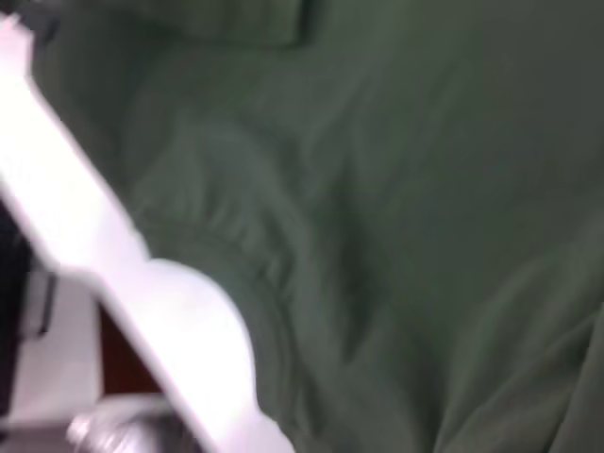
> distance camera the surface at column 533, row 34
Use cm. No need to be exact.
approx. 26 centimetres
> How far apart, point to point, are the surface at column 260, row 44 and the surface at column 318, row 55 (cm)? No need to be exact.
approx. 4 centimetres
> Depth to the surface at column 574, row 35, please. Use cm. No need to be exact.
approx. 25 centimetres
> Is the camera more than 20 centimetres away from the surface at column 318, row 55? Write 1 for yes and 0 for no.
1
